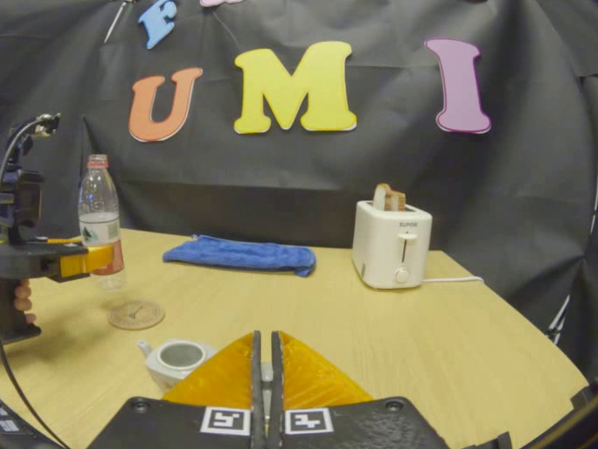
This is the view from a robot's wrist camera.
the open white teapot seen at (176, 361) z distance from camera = 218 millimetres
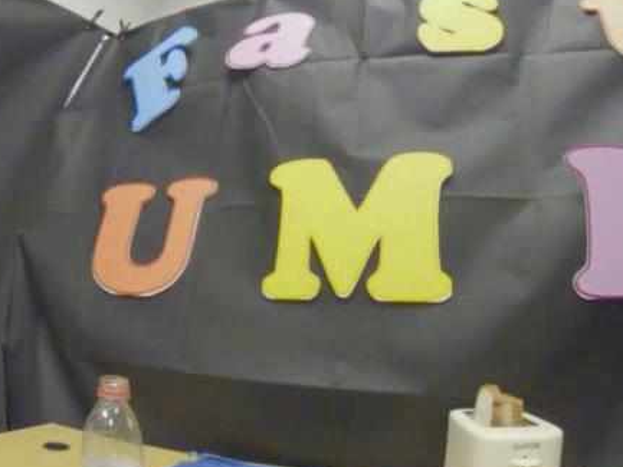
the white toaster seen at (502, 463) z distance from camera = 445 millimetres
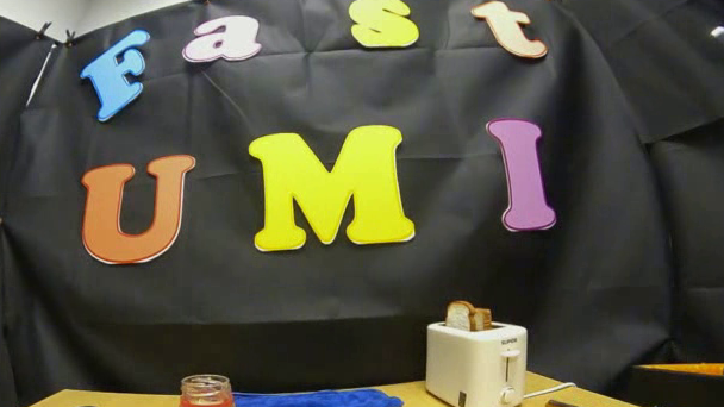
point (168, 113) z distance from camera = 844 millimetres
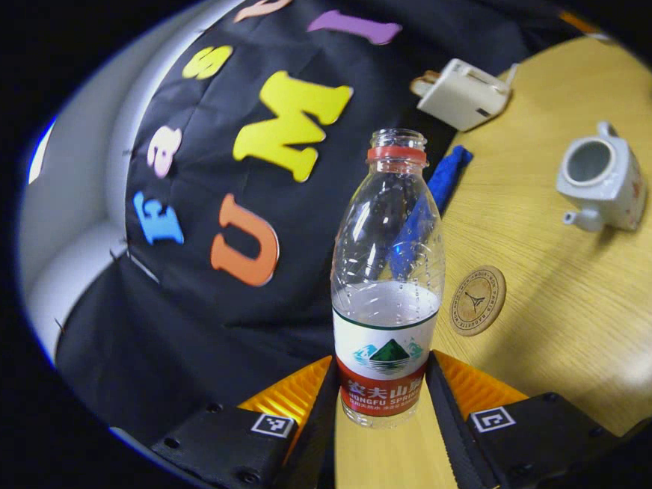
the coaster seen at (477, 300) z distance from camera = 207 millimetres
